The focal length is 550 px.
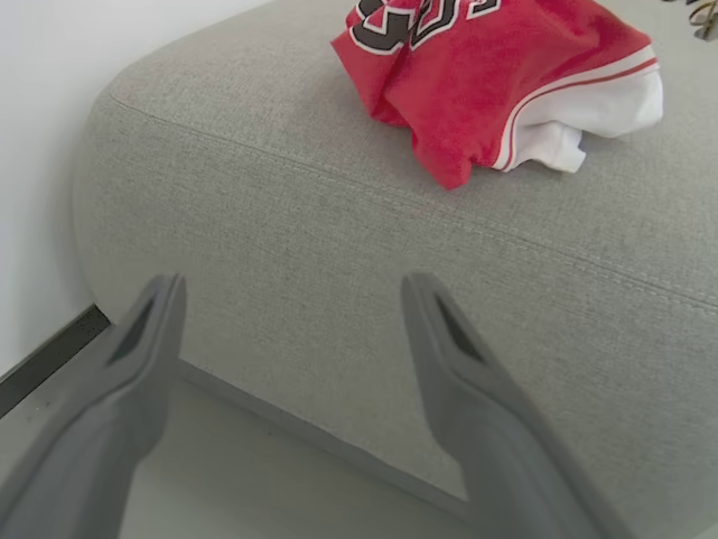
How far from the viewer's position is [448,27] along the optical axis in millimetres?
290

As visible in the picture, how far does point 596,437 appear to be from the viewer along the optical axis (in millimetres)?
360

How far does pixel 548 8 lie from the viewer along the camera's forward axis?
301 millimetres

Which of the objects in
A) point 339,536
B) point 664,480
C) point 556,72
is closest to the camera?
point 556,72

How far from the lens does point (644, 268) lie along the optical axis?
0.328m

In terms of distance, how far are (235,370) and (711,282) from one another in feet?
1.116

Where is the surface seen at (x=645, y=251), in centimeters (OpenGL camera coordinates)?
(16.4, 1.1, -33.0)

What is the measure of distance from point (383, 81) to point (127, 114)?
20.8cm

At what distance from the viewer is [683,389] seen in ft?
1.089

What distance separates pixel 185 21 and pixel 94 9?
0.129 meters

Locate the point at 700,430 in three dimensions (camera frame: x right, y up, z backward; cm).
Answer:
(19.6, -9.2, -34.1)

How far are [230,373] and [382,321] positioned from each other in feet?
0.552

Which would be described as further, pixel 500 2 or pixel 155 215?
pixel 155 215

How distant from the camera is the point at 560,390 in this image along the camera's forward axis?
352 mm

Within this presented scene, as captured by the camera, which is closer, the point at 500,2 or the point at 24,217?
the point at 500,2

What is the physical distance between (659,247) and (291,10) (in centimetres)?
40.5

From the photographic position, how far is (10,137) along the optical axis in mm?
423

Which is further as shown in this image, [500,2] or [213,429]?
[213,429]

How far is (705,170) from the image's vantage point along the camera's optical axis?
0.375 m

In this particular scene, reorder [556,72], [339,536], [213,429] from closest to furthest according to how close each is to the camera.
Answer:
[556,72] → [339,536] → [213,429]

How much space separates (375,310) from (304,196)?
3.54 inches

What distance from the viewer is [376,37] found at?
316mm

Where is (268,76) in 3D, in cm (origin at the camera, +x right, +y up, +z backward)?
(-7.0, 14.9, -40.8)
